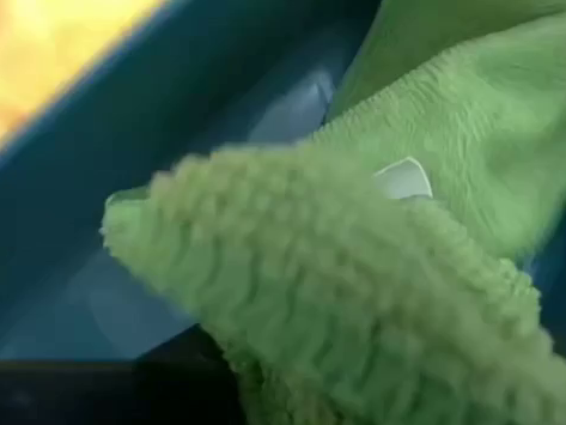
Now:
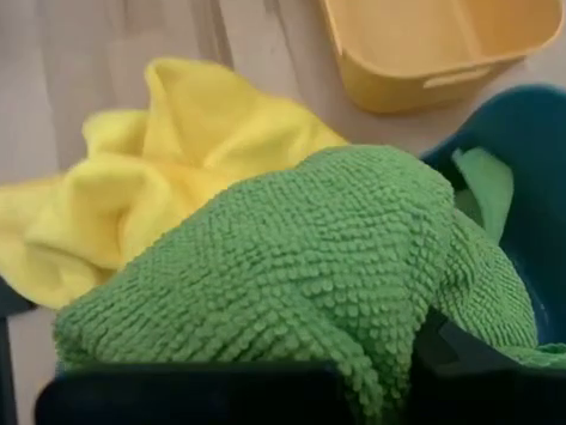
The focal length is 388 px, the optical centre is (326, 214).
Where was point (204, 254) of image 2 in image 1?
moved
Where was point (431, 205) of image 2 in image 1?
moved
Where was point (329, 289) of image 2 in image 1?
moved
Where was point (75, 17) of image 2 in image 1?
out of view
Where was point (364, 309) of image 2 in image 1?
moved
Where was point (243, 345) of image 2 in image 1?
moved
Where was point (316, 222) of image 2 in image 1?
moved
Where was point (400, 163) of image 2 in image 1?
moved
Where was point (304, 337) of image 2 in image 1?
moved
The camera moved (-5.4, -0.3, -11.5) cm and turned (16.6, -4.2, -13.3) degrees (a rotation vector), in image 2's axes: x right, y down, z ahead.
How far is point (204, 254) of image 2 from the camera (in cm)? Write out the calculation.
Match in image 1: it moved, so can't triangulate
Depth ≈ 7.1 cm
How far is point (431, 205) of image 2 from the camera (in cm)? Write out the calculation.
Match in image 1: it moved, so can't triangulate
Depth ≈ 8.4 cm
